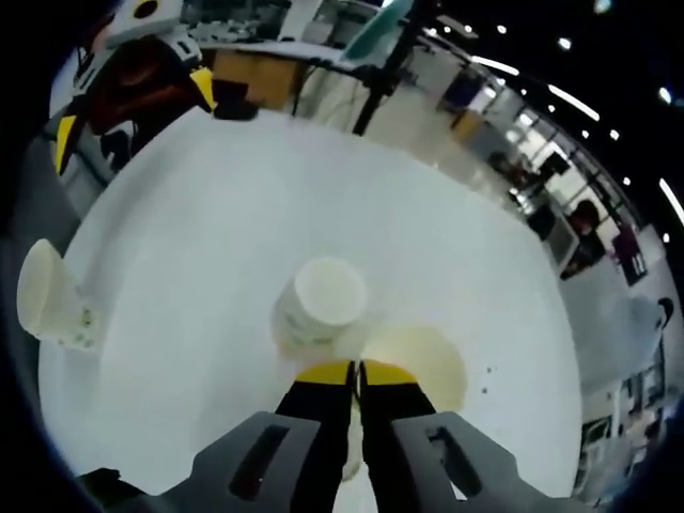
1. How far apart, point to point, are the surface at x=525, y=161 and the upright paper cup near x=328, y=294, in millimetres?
Around 5470 millimetres
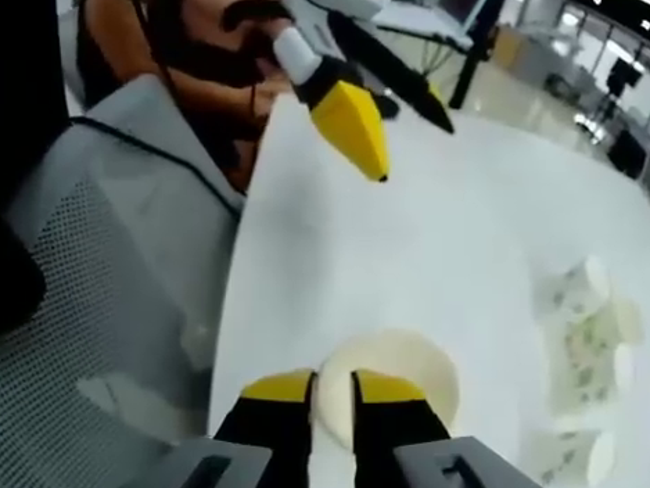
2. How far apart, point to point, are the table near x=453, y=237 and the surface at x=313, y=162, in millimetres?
Around 191 millimetres
